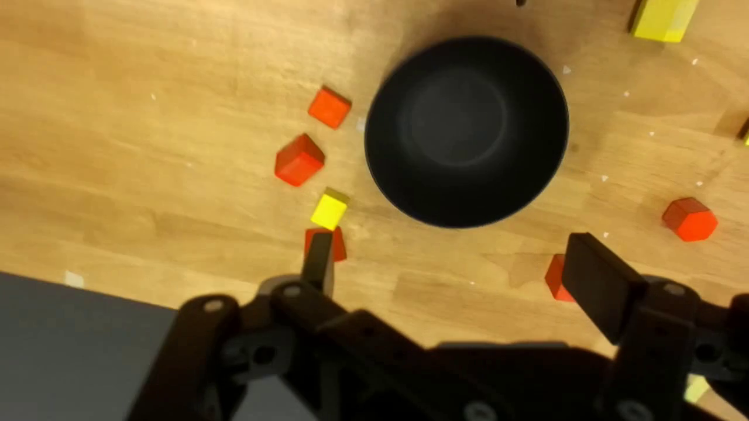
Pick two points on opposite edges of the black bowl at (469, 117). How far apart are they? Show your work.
Physical span: about 17.0 cm
Edge pixels: (374, 179), (559, 86)
Span in pixels = sqrt((559 - 374)^2 + (179 - 86)^2) = 207 px
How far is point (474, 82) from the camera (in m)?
0.401
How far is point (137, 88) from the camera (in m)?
0.428
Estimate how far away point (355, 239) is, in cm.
49.3
